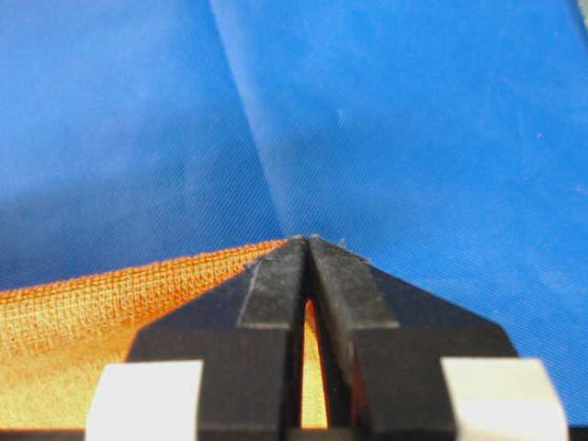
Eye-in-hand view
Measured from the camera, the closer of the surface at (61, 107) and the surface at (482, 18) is the surface at (61, 107).
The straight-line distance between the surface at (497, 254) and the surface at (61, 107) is 0.190 meters.
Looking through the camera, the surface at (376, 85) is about 0.263 meters away.
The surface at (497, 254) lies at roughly 0.255 meters from the camera.
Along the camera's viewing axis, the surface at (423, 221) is 0.252 meters out.
